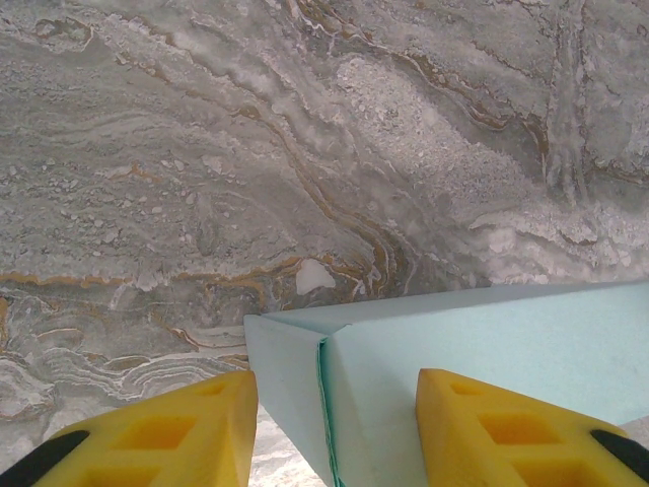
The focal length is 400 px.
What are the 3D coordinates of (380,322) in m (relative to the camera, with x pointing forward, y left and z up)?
(0.105, -0.013, -0.021)

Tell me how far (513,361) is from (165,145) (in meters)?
0.171

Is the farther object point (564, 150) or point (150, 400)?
point (564, 150)

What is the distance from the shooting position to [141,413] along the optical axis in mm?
70

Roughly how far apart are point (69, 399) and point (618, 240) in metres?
0.366

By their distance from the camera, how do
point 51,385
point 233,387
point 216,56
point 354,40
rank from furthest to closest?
point 354,40 > point 216,56 > point 51,385 > point 233,387

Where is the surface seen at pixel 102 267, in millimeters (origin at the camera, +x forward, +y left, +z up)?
(173, 99, -10)

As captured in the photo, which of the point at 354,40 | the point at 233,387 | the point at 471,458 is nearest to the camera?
the point at 471,458

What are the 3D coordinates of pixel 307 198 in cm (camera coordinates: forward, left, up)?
(21.2, 1.2, 2.4)

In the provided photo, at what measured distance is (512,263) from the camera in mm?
262

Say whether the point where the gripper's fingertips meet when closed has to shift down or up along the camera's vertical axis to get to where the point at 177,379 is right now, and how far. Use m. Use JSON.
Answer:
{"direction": "down", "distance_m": 0.027}

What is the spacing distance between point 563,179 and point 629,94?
0.119m

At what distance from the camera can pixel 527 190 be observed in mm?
274

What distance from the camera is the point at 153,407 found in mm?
72

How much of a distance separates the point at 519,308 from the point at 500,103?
0.200 metres

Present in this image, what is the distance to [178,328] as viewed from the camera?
182 mm

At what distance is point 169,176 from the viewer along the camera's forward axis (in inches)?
7.38

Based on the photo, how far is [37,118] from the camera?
170mm

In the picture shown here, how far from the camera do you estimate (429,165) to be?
245 mm

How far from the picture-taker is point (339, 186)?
0.220 metres

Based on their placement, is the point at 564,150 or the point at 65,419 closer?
the point at 65,419

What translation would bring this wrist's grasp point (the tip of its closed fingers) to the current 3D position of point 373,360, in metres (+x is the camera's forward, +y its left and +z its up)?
(0.006, -0.010, 0.006)

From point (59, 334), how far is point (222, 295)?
68mm

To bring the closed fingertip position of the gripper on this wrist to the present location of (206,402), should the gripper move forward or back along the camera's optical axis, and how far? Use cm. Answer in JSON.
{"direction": "back", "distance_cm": 1.9}

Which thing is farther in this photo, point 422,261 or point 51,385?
point 422,261

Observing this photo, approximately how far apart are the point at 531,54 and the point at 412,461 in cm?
30.5

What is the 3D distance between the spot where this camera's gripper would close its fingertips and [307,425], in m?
0.033
